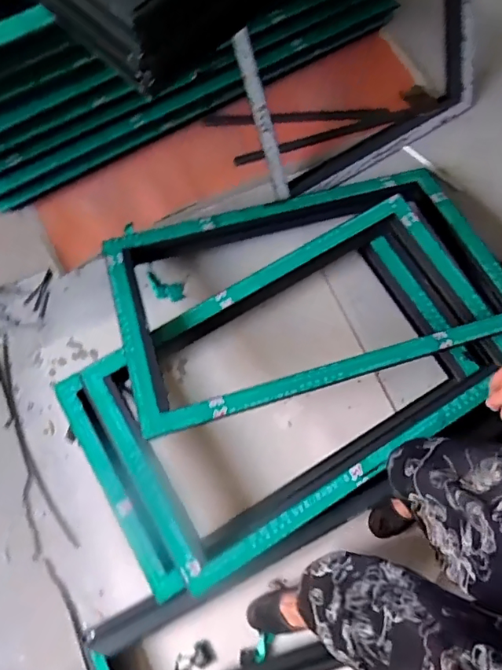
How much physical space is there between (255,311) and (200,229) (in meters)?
0.283

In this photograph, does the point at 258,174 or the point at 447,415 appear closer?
the point at 447,415

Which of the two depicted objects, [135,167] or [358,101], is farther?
[358,101]

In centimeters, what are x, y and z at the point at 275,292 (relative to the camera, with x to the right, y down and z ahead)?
(7.1, -12.7, 144.2)

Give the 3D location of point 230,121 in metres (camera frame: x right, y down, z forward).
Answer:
(-0.064, -0.675, 1.555)

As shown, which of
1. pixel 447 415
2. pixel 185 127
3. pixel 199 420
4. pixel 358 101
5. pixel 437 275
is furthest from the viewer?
pixel 358 101

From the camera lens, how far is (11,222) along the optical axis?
4.865ft

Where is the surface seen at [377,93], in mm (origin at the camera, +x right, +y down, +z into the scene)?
(436, -832, 1693)

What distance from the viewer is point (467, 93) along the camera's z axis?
62.24 inches

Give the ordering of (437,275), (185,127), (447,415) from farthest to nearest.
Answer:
1. (185,127)
2. (437,275)
3. (447,415)

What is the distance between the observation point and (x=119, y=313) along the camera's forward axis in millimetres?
1249

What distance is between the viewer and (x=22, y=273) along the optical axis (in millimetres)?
1453

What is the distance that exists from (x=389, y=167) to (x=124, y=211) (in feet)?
2.803

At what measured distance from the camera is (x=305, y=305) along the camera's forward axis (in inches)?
58.89

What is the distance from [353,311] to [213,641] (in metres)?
0.933

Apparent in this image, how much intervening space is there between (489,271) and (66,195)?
1214mm

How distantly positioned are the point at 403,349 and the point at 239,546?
59.2 cm

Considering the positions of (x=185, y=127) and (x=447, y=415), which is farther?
(x=185, y=127)

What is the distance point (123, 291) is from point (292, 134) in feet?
2.491

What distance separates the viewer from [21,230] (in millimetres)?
1471

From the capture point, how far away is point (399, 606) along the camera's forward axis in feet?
2.629

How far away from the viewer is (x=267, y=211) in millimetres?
1461

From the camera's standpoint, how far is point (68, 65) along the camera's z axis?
1154mm
